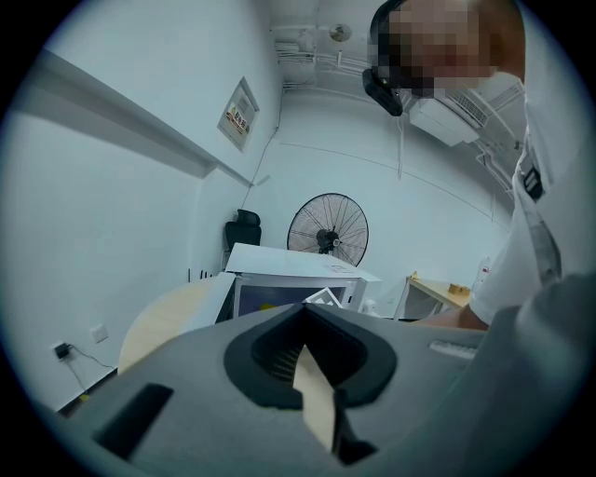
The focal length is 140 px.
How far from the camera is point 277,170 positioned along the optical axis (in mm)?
1640

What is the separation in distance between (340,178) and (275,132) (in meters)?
1.058

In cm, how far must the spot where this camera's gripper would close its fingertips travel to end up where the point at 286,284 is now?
20.1

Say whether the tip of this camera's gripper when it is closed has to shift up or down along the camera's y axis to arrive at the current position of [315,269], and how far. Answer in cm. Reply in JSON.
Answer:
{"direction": "down", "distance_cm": 4.0}

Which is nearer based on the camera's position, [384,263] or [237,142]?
[237,142]

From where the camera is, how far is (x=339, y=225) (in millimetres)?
1165

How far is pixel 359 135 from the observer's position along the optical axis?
5.046 feet

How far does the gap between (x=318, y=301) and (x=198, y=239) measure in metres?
1.124

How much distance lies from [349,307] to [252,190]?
62.55 inches

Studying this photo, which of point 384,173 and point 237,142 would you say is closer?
point 237,142

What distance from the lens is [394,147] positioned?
1.521m

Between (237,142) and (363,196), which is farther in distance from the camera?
(363,196)

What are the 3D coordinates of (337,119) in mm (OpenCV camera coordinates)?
(479, -1554, 1531)

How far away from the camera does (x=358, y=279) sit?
38.4cm

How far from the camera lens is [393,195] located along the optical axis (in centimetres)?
158.1

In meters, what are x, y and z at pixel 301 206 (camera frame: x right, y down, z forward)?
(-0.004, -0.353, 1.657)

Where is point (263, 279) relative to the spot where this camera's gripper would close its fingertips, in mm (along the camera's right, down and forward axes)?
(-87, 36, 166)

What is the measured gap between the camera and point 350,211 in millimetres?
1136

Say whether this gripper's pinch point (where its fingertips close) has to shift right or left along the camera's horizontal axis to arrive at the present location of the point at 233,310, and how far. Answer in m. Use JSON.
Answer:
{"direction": "left", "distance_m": 0.144}

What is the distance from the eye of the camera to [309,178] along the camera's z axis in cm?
162.7

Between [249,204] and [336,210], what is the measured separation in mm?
1004

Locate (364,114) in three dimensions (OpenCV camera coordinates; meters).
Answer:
(0.876, -1.699, 1.493)

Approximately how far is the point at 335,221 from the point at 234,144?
1.090m

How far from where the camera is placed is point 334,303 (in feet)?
0.894

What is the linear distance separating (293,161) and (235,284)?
1.715 meters
